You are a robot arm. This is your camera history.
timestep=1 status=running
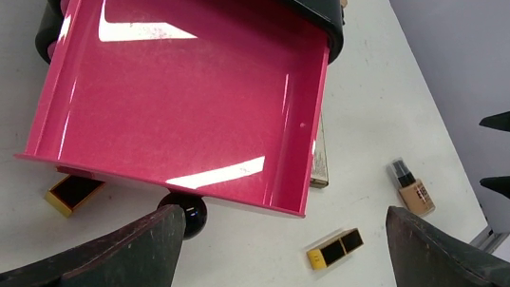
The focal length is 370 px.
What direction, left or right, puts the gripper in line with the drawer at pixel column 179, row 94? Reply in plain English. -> Relative to my fingers, the drawer at pixel column 179, row 94 is on my left.
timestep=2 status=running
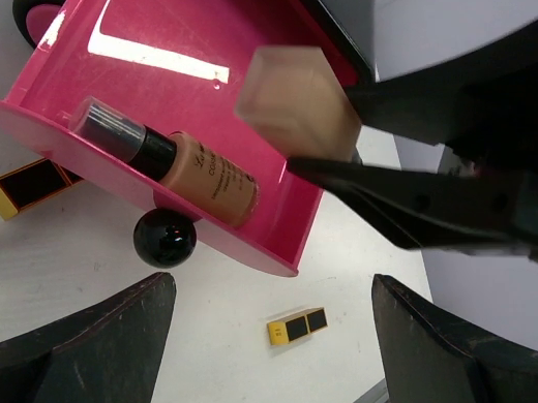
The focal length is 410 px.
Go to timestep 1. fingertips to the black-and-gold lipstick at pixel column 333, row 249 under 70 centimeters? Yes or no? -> Yes
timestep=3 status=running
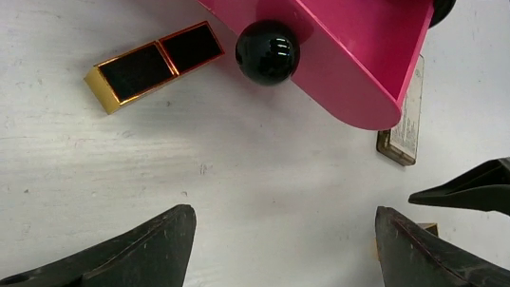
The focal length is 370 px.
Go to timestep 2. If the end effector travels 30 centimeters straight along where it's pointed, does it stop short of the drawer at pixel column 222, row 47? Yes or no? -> No
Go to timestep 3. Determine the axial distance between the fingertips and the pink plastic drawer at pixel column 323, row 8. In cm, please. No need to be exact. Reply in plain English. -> Counting only the direction the gripper points, the pink plastic drawer at pixel column 323, row 8 is ahead of the jaw tips by 14 centimeters.
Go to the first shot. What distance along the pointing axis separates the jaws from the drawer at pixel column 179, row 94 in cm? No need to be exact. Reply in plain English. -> Counting only the direction the gripper points, the drawer at pixel column 179, row 94 is ahead of the jaw tips by 12 centimeters.
